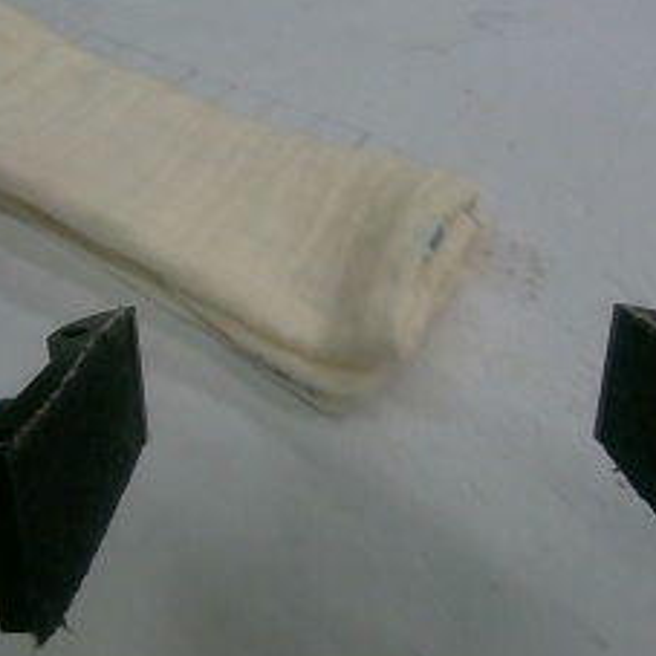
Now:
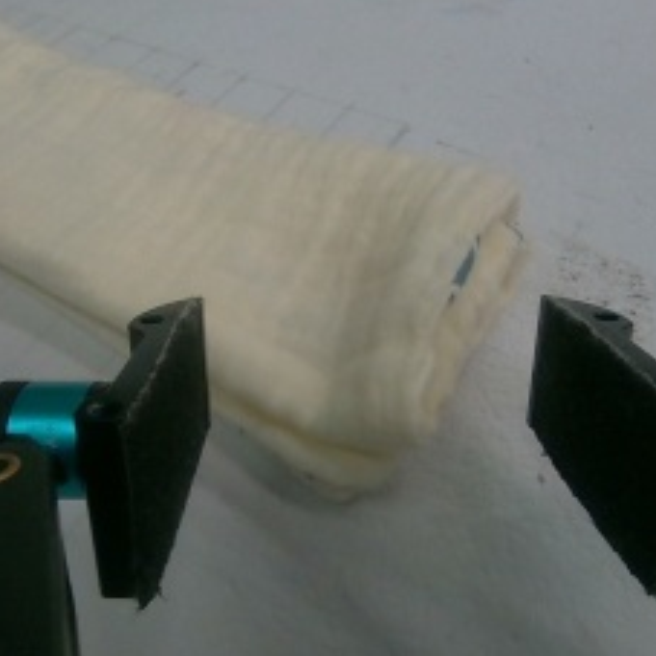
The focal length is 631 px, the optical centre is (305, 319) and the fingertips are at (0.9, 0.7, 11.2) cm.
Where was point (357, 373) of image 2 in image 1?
[354, 309]
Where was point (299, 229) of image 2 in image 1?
[305, 210]
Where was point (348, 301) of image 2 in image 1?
[344, 263]
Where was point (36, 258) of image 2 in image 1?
[94, 217]
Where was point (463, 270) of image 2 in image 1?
[435, 239]
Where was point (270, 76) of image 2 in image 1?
[257, 87]
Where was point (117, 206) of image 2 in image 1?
[158, 182]
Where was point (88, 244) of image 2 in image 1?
[137, 208]
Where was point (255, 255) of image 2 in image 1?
[271, 227]
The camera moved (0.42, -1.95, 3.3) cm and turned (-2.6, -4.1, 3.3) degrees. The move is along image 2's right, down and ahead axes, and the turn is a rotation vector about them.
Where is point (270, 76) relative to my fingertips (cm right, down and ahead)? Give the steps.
In image 1: (257, 87)
Lens distortion: small
Corrected for the turn = (257, 87) rotated by (2.6, 4.1, -3.3) degrees = (287, 57)
Shift in y = 57 - 76 = -19 px
Pixels from centre = 57 - 319 = -262 px
Depth = (focal length * move down - pixels from centre * move ahead) / shift = (631 * (-1.95) - (-262) * 3.3) / (-19) = (-1230.45 - (-864.6)) / (-19) = -365.85 / (-19) = 19.3 cm
Right of the camera = (x - centre x) * depth / focal length = (270 - 305) * 19.3 / 631 = -1.1 cm
Down from the camera = (y - centre y) * depth / focal length = (76 - 319) * 19.3 / 631 = -7.4 cm
From the fingertips = (right, down, depth) - fingertips = (-1.1, -7.4, 19.3) - (0.9, 0.7, 11.2) = (-2.0, -8.1, 8.1) cm
Between the fingers? no
